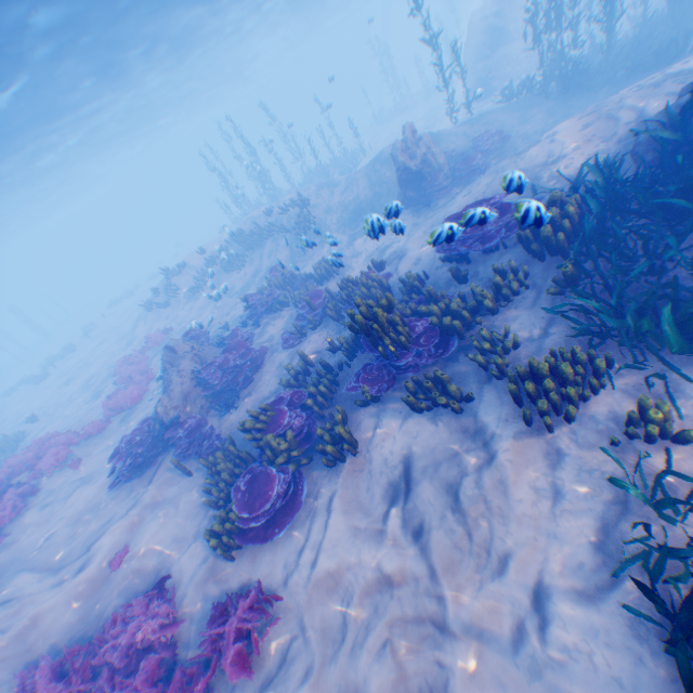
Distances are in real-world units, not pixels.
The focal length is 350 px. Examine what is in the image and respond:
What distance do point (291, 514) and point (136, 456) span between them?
6.07m

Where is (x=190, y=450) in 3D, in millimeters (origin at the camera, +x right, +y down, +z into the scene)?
(-4367, 2917, 9672)

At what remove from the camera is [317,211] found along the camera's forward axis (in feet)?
61.8

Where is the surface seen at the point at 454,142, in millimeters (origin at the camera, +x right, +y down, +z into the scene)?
(5033, -9535, 16188)

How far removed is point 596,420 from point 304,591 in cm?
528

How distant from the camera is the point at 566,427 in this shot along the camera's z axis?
5.28 metres

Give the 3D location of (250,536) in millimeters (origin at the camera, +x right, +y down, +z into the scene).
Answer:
(-1850, 3668, 6688)

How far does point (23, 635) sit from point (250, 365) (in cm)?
760

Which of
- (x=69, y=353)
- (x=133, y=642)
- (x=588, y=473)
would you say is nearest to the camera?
(x=588, y=473)

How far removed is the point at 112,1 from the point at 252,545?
73.7ft

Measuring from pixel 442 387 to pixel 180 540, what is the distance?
6708mm

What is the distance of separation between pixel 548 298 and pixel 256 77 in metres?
67.3

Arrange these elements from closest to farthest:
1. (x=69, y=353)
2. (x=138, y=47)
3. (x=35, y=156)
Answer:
(x=138, y=47)
(x=35, y=156)
(x=69, y=353)

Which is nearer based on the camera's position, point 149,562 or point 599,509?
point 599,509

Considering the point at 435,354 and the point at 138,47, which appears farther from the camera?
the point at 138,47

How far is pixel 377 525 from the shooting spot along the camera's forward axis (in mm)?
5844

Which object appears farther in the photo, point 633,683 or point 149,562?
point 149,562

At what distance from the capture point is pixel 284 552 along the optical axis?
6332 millimetres

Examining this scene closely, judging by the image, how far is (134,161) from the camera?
58.1 metres

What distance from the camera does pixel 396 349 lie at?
7086 mm

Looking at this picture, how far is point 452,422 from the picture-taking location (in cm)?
632

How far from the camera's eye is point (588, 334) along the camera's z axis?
5688 mm

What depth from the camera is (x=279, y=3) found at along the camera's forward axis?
2950cm
